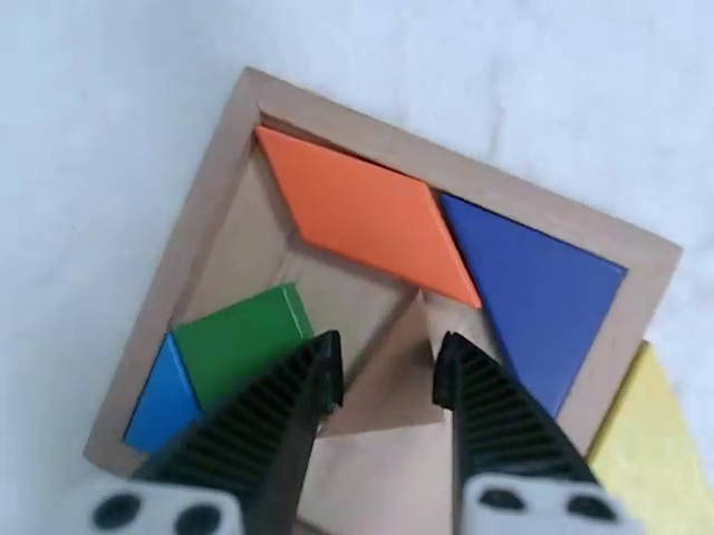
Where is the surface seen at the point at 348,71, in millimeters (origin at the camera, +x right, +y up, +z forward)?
(-5, 51, 132)

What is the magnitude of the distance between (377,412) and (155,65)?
116 millimetres

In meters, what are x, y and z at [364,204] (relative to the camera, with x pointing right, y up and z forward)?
(-0.001, 0.017, 0.132)

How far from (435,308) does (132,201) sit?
9.4 centimetres

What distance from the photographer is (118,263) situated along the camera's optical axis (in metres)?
0.152

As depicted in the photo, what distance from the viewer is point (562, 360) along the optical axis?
129 millimetres

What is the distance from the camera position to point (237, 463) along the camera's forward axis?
0.084 metres

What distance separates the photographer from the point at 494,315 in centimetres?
13.0

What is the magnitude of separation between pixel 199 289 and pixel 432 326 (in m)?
0.069

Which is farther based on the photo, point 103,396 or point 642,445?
point 103,396

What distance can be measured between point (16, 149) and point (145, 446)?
9.7 cm

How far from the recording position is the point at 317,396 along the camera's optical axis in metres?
0.114

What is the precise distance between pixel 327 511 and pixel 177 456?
2.93 inches

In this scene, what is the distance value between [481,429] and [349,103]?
87 millimetres

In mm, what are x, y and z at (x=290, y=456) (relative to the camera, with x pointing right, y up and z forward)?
(-15, -35, 94)

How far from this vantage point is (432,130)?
131 mm

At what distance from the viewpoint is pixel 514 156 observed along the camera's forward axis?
0.128 meters

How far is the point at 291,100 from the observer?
0.435ft

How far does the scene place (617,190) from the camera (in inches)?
4.95
